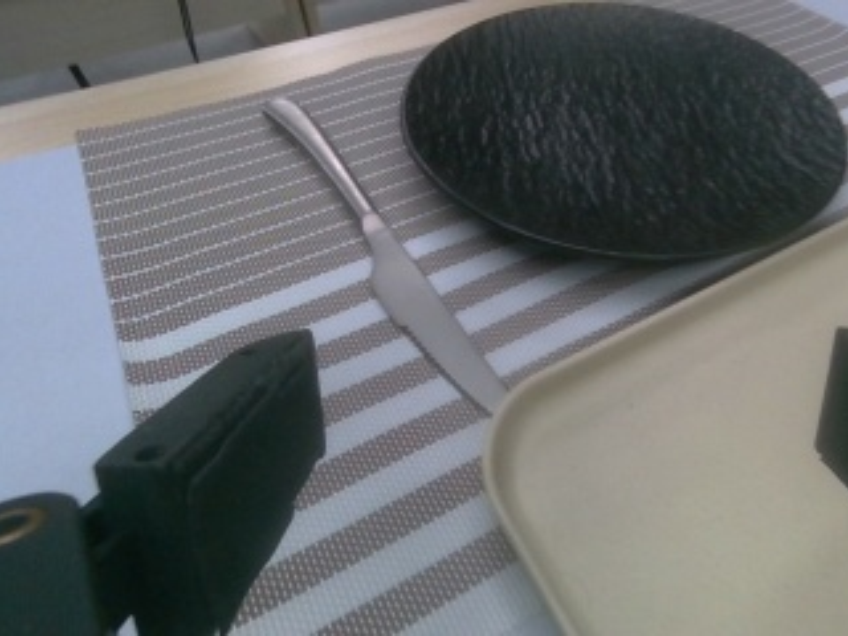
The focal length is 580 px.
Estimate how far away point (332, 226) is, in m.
0.250
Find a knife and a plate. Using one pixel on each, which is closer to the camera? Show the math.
Knife: pixel (390, 271), depth ≈ 23.0 cm
Plate: pixel (621, 120), depth ≈ 29.1 cm
Depths: 23.0 < 29.1
Closer: knife
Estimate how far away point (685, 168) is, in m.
0.267
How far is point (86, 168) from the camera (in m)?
0.269
